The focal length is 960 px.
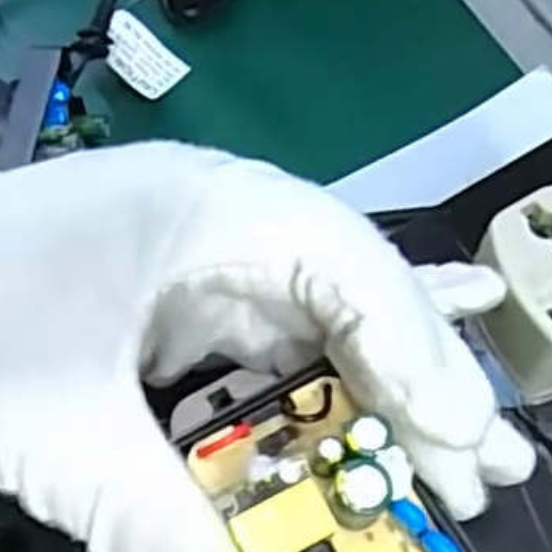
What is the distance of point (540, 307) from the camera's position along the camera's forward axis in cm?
21.5

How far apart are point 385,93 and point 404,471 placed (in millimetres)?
274

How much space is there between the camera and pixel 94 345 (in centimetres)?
16.7

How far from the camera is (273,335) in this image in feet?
0.646

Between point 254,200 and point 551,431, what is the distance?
0.107 m

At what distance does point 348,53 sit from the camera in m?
0.402

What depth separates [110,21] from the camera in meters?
0.336

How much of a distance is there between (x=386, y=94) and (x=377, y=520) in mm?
276

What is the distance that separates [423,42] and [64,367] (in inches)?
11.07

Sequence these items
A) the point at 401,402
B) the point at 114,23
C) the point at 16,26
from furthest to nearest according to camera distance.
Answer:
the point at 16,26, the point at 114,23, the point at 401,402

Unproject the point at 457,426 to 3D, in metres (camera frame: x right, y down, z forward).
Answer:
(0.029, 0.025, 0.156)

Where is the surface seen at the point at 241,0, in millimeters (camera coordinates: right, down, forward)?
(-13, -105, 375)

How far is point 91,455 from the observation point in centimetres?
16.4

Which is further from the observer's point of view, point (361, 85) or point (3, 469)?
point (361, 85)

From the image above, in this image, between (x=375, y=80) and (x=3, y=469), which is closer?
(x=3, y=469)

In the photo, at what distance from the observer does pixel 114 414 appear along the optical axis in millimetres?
166

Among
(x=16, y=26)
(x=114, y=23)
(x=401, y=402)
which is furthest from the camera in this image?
(x=16, y=26)

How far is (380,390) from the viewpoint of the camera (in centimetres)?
15.6

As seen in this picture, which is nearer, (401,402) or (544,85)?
(401,402)

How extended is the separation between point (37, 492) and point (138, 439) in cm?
2.1

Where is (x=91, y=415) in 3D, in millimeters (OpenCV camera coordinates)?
(-32, 24, 166)

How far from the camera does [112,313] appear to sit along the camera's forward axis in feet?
0.550
